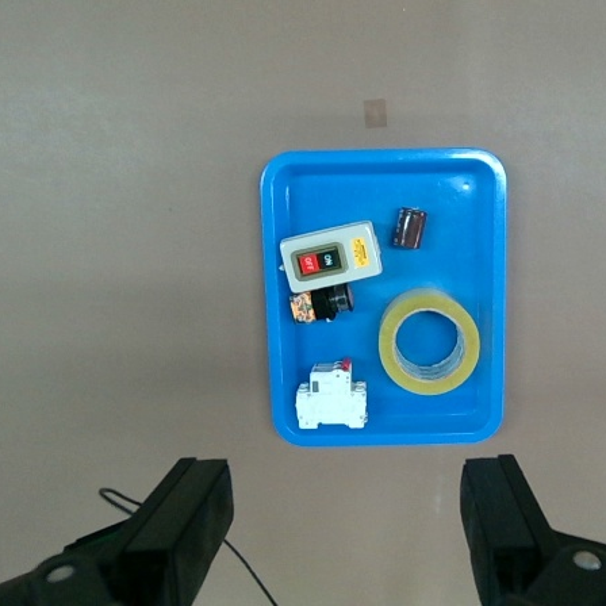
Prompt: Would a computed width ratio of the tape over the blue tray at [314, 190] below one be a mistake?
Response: no

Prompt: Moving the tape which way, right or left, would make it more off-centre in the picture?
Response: right

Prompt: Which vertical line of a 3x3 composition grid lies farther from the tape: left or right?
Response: left

